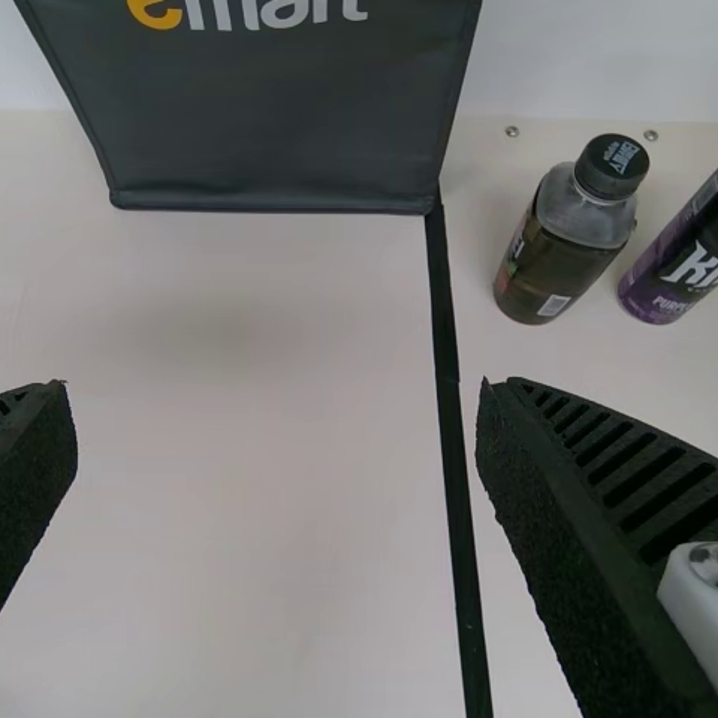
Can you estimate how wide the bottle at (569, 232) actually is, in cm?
about 6.6 cm
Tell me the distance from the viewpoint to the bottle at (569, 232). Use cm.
about 38.7 cm
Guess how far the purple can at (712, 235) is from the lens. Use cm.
about 39.6 cm
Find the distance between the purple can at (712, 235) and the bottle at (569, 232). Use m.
about 0.103 m
